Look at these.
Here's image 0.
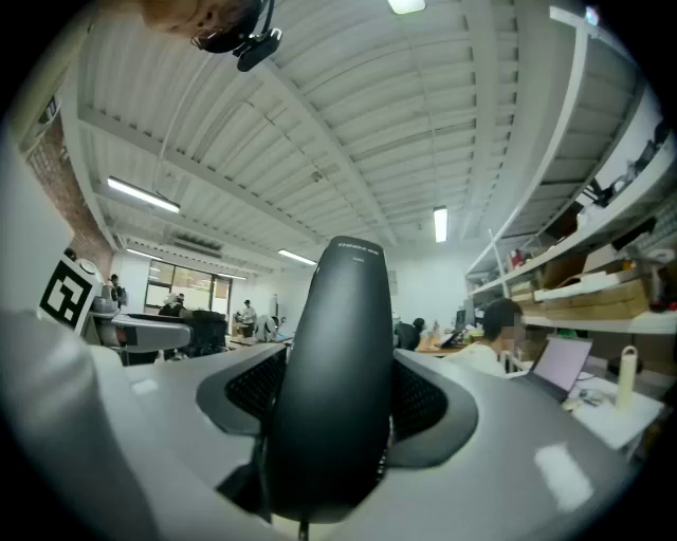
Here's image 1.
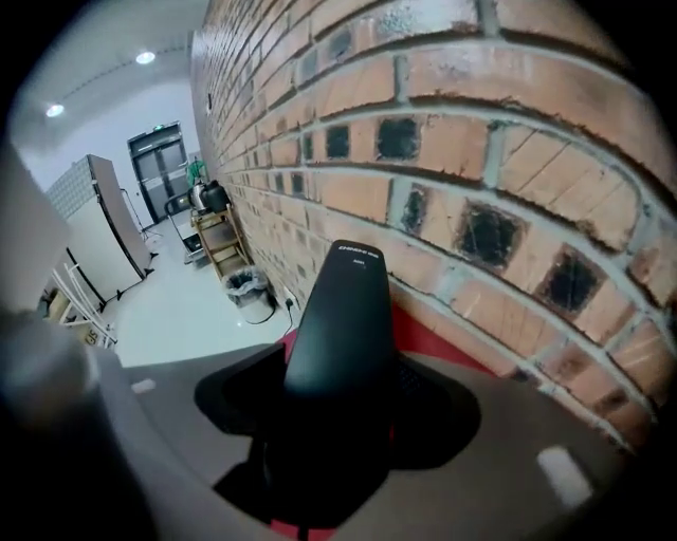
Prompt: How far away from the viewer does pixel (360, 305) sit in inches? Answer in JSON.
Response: {"answer_in": 4.3}

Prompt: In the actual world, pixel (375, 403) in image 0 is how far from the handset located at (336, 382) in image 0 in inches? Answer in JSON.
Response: {"answer_in": 1.0}

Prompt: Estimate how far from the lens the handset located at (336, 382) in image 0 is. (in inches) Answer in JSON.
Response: {"answer_in": 2.9}

